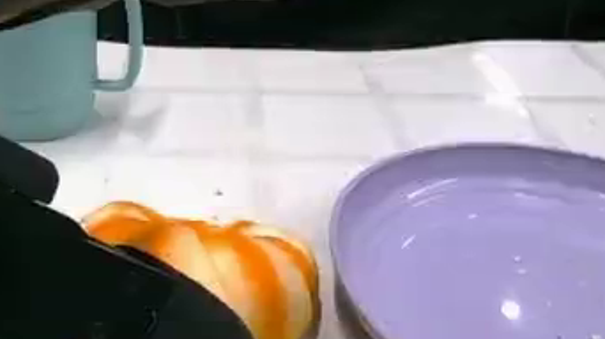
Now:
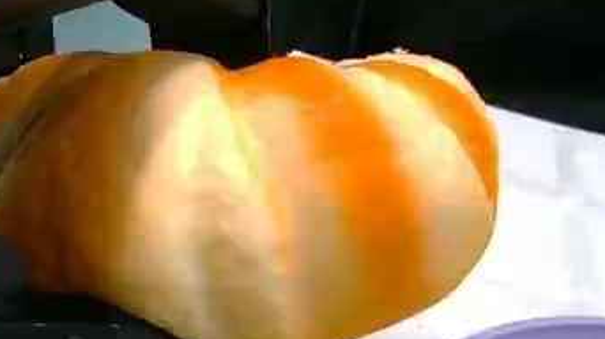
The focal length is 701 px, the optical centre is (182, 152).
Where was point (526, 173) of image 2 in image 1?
[346, 88]
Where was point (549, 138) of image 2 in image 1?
[352, 61]
